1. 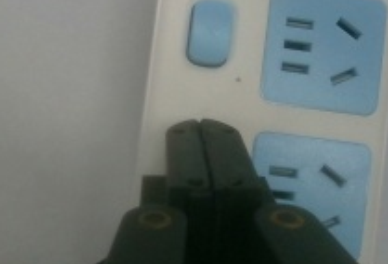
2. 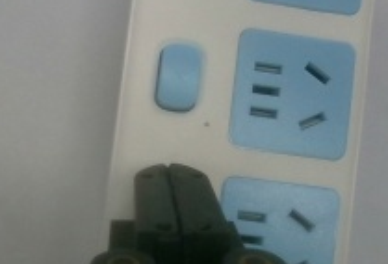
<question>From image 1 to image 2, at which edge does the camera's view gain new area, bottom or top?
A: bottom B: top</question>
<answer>B</answer>
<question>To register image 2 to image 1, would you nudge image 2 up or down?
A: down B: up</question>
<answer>B</answer>
